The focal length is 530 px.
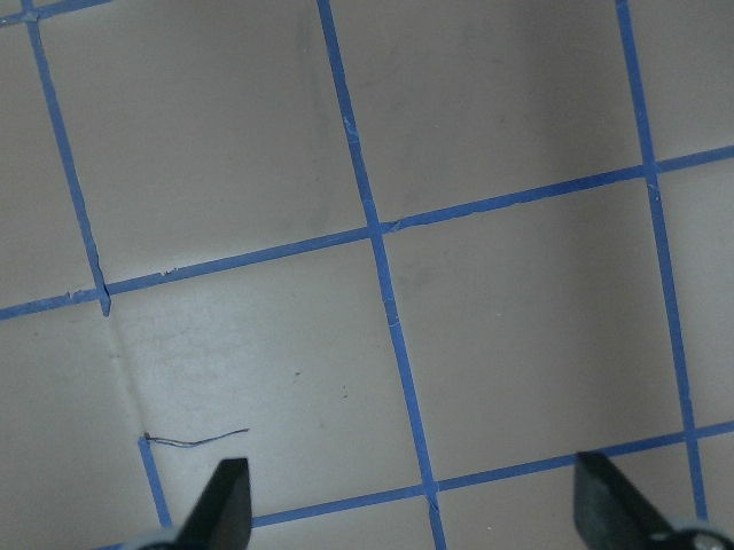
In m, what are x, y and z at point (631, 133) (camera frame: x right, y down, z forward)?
(0.217, -0.116, 0.446)

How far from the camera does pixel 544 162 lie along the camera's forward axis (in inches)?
17.72

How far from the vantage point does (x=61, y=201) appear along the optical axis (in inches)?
18.11

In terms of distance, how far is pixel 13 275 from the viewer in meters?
0.468

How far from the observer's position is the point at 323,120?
0.449 metres

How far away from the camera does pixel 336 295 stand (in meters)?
0.466

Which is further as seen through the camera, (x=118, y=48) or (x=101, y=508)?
(x=101, y=508)

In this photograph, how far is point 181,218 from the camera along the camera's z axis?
18.12 inches

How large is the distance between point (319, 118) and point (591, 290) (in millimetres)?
277

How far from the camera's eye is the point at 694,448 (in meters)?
0.477

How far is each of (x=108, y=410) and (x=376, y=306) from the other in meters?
0.263

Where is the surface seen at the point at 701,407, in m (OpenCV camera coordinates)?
(0.293, 0.122, 0.472)

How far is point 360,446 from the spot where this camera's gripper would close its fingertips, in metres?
0.338

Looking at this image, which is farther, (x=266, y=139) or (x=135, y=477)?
(x=135, y=477)

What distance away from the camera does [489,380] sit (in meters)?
0.473

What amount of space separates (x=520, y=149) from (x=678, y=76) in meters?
0.143

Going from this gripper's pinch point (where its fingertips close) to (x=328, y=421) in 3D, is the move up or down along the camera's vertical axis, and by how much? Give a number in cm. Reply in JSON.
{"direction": "down", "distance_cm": 7.5}

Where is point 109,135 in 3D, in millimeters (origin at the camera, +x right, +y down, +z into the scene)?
(-226, -116, 453)

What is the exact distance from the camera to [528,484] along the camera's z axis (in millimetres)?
483

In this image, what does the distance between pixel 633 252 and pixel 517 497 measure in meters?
0.244

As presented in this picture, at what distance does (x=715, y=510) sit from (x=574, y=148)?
356mm

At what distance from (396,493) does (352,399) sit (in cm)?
9.8

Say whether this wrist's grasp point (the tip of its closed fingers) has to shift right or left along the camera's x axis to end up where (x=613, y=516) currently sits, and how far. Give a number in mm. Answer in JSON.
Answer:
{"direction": "right", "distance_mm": 44}

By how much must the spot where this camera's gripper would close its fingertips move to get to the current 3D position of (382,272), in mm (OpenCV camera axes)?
(-3, -59, 304)

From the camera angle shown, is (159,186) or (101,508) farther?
(101,508)
